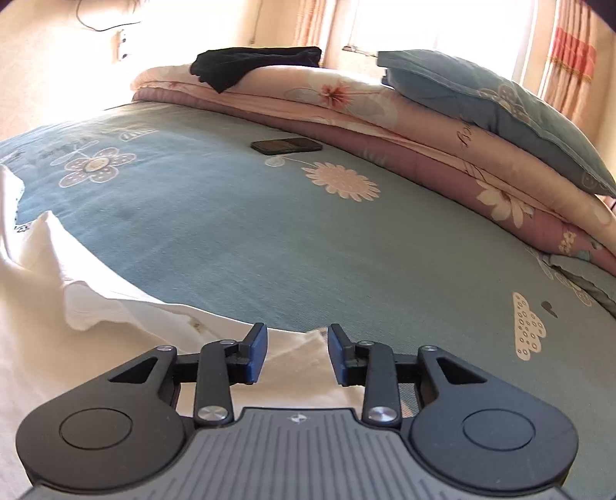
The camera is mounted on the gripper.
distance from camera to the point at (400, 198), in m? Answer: 0.513 metres
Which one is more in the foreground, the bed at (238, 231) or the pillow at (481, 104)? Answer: The bed
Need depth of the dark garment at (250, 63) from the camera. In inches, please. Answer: 26.6 inches
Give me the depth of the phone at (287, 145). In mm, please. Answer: 604 millimetres
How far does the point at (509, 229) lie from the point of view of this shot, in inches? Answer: 20.7 inches
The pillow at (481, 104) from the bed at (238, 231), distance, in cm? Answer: 55.2 centimetres
